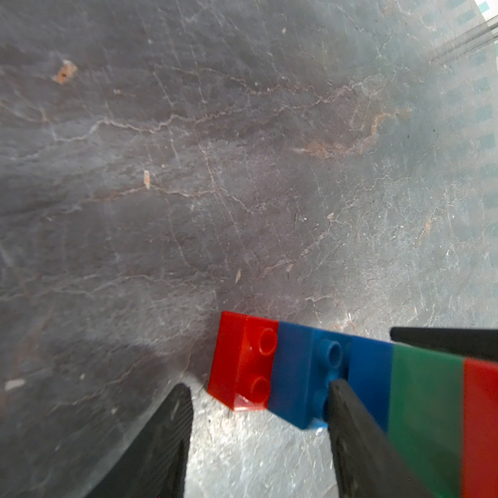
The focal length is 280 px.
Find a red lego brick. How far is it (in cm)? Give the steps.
Position in the image: (246, 343)
Edges: (213, 357), (271, 368)
Size in the image = sqrt((271 - 213)^2 + (368 - 357)^2) = 59 px
Real size ≈ 2.4 cm
Distance = focal length * real size / size in the image = 280 * 2.4 / 59 = 11.4 cm
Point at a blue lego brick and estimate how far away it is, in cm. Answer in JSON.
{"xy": [313, 351], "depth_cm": 9.9}
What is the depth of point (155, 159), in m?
0.107
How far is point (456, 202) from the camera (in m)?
0.329
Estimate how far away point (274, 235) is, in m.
0.143
